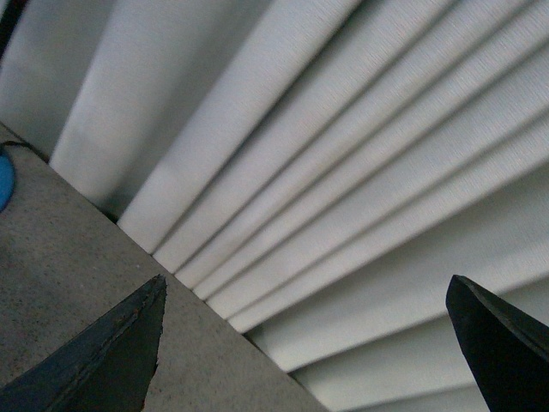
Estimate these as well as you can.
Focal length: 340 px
What distance separates the spot at (255, 321) from the camera?
A: 41.7 centimetres
B: 20.5 centimetres
A: 41.7 centimetres
what's the gap in depth from the spot at (348, 106) to the spot at (170, 100)
A: 7.8 centimetres
B: 4.1 centimetres
A: 7.8 centimetres
I need to know which is nearer the camera, the spot at (232, 355) or the spot at (364, 71).
A: the spot at (364, 71)
B: the spot at (232, 355)
A: the spot at (364, 71)
